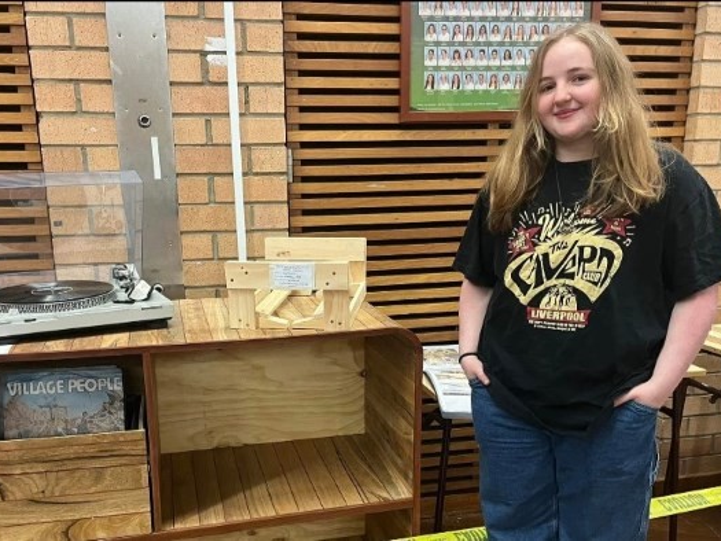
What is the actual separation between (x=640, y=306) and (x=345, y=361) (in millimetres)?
958

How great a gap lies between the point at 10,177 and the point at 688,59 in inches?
92.3

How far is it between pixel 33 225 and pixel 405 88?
1.24 metres

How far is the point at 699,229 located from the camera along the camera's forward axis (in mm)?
1242

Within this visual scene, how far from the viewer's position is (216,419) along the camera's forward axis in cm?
191

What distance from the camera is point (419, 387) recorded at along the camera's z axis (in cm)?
155

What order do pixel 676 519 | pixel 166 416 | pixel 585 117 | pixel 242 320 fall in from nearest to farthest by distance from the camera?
pixel 585 117, pixel 242 320, pixel 166 416, pixel 676 519

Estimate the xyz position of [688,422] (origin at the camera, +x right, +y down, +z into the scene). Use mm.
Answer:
(1363, 632, 2614)

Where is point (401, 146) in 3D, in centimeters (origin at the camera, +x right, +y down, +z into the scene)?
(14, -43, 213)

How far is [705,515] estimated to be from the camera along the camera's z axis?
254 centimetres

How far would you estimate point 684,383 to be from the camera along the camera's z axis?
2105 mm

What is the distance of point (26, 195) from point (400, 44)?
1.26 meters

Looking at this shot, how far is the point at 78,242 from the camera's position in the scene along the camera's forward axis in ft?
5.87

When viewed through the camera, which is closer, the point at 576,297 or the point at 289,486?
the point at 576,297

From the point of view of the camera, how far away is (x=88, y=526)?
1.45m

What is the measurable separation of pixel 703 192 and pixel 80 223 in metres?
1.61

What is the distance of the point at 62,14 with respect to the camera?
176 centimetres

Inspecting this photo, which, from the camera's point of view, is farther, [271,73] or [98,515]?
[271,73]

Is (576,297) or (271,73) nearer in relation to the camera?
(576,297)

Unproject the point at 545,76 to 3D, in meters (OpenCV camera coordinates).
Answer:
(0.39, -0.41, 1.30)

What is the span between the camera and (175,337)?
145cm

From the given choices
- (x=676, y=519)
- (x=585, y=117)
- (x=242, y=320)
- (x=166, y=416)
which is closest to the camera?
(x=585, y=117)

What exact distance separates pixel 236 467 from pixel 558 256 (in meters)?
1.12
